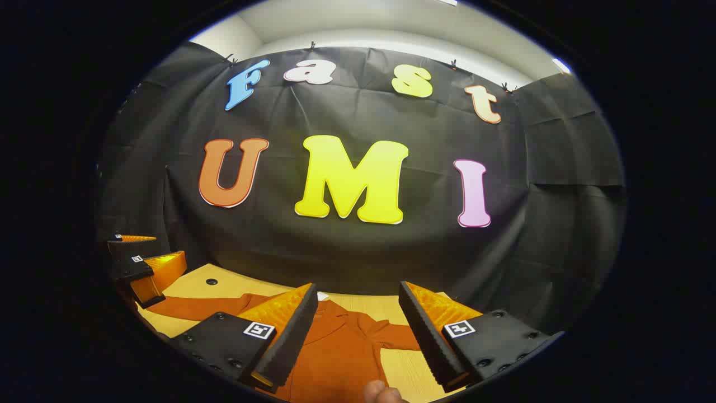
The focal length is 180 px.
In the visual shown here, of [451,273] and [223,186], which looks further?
[451,273]

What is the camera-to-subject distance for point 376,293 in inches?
25.41

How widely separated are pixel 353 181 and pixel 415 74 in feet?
2.521

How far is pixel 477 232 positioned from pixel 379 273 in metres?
0.448

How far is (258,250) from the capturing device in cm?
57.2

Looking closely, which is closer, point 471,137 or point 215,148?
point 215,148

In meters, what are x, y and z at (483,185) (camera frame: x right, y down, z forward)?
(0.533, -0.100, 0.636)

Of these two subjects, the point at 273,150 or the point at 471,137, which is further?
the point at 471,137

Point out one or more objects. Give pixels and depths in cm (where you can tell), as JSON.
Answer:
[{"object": "bench", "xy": [246, 286], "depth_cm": 53.2}, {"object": "table", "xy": [414, 369]}]

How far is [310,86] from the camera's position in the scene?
607mm

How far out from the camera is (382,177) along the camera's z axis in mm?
602

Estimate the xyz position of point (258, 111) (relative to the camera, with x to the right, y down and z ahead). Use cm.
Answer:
(-41.7, -44.3, 56.2)

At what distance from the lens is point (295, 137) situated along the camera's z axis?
594mm

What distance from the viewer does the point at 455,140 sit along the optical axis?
65.7cm

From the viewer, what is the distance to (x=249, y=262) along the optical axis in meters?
0.588

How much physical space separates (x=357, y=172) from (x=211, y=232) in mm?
646

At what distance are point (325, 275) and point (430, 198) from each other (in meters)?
0.502

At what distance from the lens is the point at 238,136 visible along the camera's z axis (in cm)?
54.3
